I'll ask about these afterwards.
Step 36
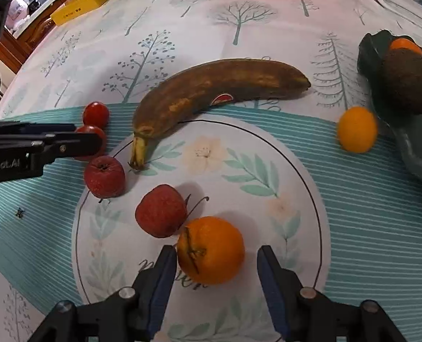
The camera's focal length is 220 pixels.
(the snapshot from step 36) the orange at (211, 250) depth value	10.6 cm
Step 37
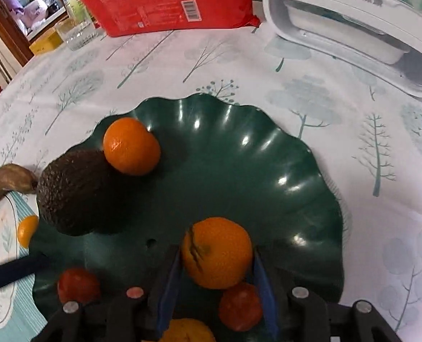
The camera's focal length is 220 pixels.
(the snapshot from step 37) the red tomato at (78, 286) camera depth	11.4 cm
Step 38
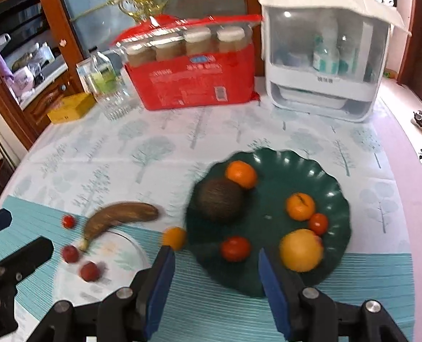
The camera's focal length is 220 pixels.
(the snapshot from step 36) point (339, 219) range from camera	13.0 cm
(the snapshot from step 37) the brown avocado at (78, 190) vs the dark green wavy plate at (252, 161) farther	The dark green wavy plate
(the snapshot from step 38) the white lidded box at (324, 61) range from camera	35.6 cm
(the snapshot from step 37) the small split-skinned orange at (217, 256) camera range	10.1 cm
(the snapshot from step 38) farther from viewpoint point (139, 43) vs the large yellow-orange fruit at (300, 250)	Point (139, 43)
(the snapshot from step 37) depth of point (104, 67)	28.8 cm
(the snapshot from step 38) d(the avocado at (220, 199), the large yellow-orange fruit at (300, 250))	11.8 cm
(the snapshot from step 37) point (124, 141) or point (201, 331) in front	Point (201, 331)
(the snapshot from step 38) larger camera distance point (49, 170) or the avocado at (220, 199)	Point (49, 170)
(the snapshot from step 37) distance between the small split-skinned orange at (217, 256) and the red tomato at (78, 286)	10.0 cm
